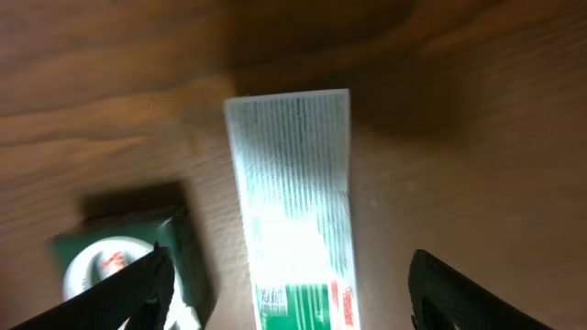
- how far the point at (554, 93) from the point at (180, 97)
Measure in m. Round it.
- 0.18m.
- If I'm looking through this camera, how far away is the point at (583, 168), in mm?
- 143mm.
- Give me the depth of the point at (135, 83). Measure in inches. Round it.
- 6in.
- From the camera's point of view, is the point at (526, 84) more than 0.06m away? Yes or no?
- Yes.
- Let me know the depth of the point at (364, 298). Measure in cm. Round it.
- 16cm.
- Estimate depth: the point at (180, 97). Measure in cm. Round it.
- 14cm.
